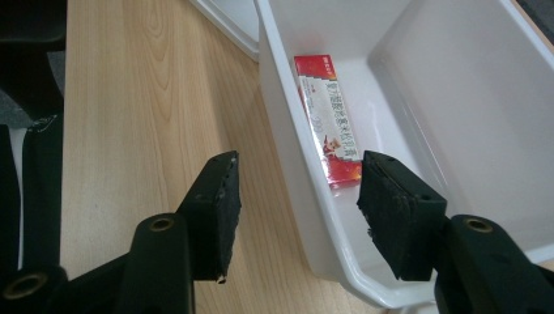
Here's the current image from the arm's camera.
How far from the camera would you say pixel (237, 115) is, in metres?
0.294
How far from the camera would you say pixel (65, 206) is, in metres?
0.246
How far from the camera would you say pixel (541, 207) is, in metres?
0.201
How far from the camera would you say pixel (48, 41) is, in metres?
0.344
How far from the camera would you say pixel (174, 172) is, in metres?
0.265
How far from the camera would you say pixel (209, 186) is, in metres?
0.079
